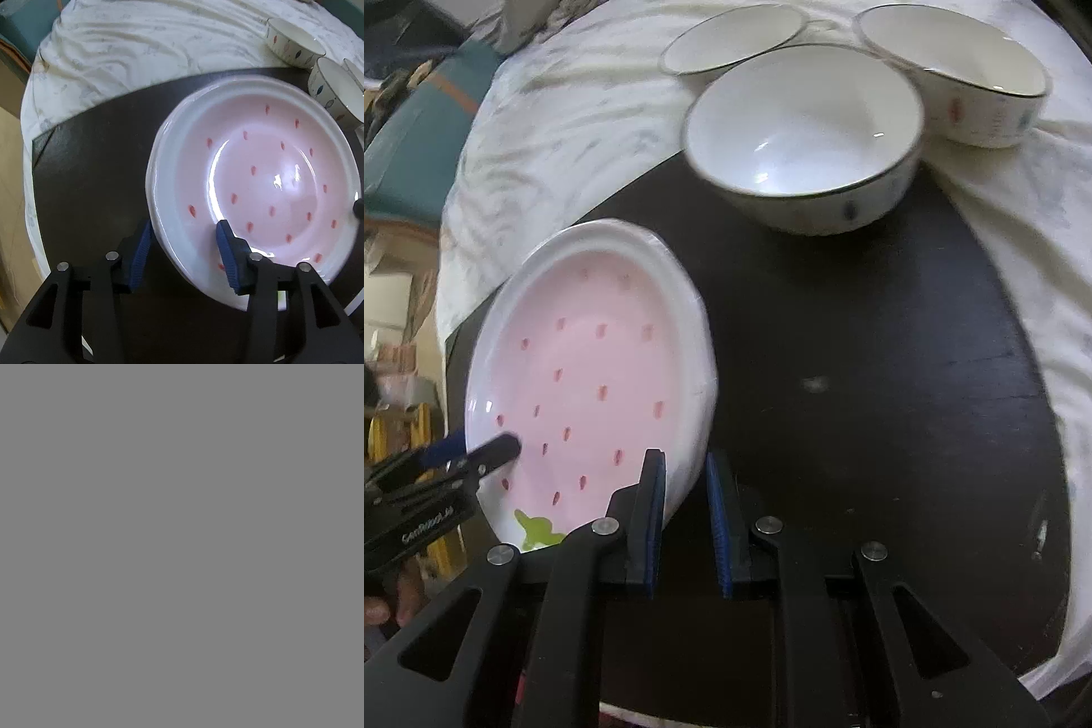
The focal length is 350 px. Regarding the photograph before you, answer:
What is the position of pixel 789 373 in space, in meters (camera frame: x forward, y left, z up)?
(0.163, -0.030, -0.004)

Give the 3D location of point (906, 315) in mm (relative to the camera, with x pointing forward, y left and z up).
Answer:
(146, -84, 23)

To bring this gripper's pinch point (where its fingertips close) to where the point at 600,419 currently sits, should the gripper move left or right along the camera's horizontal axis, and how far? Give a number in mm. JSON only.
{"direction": "left", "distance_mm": 53}

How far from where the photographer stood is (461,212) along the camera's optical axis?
14.08 inches

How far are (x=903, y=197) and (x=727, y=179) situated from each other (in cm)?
9.4

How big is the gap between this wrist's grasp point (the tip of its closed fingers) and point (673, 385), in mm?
41

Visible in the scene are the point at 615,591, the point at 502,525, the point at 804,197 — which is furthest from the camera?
the point at 502,525

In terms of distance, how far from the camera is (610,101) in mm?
274

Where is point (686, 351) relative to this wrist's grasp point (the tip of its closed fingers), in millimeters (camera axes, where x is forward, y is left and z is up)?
(12, 1, 45)

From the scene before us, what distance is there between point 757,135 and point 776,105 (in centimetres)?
2.3

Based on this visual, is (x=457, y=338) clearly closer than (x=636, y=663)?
No

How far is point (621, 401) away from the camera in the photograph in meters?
0.169

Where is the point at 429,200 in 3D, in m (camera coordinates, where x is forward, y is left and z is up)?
(0.365, 0.484, 0.286)

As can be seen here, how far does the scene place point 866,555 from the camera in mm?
69

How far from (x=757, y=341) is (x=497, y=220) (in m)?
0.358

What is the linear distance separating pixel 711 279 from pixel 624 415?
0.288 ft

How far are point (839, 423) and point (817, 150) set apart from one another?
0.478 ft

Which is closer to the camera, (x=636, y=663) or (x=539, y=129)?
(x=636, y=663)

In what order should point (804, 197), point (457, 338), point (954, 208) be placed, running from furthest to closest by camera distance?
point (457, 338) → point (954, 208) → point (804, 197)

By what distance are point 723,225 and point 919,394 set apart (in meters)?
0.140

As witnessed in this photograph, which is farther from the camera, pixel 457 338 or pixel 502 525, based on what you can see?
pixel 457 338

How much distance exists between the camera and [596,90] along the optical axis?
0.955ft

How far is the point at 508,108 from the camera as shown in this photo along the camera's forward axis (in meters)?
0.393

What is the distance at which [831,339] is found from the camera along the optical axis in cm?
15.8

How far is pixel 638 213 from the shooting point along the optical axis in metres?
0.223

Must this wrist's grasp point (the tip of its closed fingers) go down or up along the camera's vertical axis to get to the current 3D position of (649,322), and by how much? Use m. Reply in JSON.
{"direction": "up", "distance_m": 0.061}

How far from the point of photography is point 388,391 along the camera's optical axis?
1.281 m
